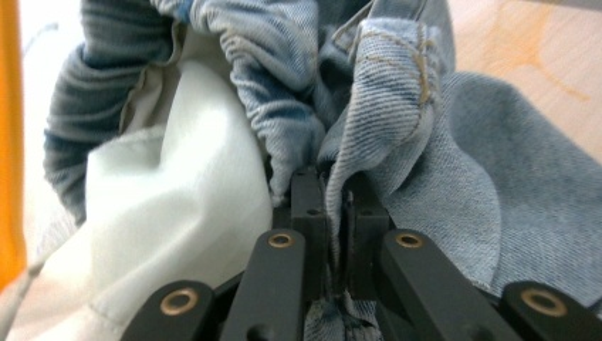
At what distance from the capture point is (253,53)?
89 mm

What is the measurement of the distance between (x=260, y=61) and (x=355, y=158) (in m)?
0.04

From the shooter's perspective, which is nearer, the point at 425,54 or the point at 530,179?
the point at 425,54

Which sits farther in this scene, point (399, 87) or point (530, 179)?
point (530, 179)

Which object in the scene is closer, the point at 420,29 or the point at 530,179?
the point at 420,29

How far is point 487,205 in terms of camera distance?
0.10 m

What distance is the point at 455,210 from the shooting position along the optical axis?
0.342ft

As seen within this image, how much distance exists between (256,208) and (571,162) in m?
0.12

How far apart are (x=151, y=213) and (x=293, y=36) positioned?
0.217ft

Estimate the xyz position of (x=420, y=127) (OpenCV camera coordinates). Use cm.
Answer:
(3.4, -1.2, 8.5)

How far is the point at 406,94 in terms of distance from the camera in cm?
8.2

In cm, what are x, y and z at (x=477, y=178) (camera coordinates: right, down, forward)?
(5.9, 0.3, 10.1)

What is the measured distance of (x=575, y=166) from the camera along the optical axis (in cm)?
11.5

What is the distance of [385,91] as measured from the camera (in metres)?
0.08

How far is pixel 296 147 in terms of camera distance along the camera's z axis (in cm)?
9.5

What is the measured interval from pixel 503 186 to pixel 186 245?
0.12 meters

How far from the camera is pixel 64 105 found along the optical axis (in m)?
0.13

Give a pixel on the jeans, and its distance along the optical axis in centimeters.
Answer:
[396,107], 8.1 centimeters
